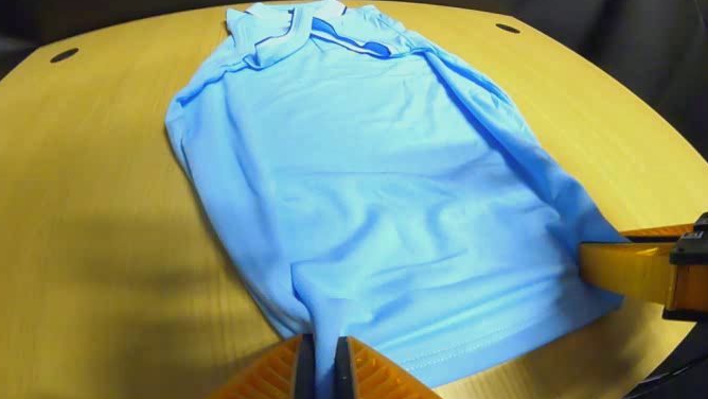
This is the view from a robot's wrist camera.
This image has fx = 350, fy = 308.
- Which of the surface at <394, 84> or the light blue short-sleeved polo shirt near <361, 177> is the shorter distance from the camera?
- the light blue short-sleeved polo shirt near <361, 177>
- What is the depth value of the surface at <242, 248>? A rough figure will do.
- 17 centimetres
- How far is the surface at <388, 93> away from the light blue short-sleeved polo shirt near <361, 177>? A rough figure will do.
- 13 centimetres
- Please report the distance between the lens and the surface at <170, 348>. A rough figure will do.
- 13 centimetres
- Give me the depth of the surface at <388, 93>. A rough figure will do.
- 31 centimetres
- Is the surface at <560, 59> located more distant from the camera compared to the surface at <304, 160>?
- yes
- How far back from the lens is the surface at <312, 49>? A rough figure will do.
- 36 centimetres
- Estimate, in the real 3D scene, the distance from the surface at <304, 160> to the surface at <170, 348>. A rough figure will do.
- 16 centimetres
